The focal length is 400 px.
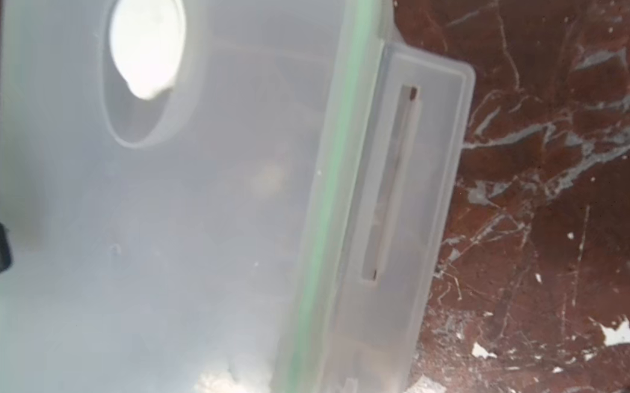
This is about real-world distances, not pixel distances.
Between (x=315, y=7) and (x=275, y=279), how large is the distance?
0.225 ft

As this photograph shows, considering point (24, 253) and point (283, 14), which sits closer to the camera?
point (283, 14)

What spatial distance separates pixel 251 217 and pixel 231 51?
0.044 m

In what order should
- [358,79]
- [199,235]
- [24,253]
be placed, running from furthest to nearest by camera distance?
1. [24,253]
2. [199,235]
3. [358,79]

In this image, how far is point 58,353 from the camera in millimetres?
152

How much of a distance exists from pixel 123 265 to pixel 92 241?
0.047 feet

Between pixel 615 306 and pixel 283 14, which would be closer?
pixel 283 14

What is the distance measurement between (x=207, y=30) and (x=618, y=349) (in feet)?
0.563

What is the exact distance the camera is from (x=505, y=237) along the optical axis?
0.500 ft

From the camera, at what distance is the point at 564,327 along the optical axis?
143 millimetres

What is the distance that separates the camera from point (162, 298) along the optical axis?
0.133 metres

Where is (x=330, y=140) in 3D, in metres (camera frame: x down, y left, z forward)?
(-0.013, -0.004, 0.105)

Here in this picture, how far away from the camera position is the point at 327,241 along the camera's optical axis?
0.106 meters

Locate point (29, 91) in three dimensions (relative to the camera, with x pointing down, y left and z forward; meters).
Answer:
(-0.032, 0.096, 0.154)

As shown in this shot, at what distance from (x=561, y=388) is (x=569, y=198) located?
6.9 cm

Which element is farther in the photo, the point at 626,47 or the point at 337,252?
the point at 626,47

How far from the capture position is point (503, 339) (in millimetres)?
152

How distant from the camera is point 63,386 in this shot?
152mm

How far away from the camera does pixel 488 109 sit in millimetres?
156

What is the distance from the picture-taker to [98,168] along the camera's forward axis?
0.468ft

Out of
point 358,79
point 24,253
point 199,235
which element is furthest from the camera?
point 24,253

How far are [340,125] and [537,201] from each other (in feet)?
0.301

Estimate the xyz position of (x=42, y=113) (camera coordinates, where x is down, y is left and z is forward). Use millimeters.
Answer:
(-25, 92, 152)
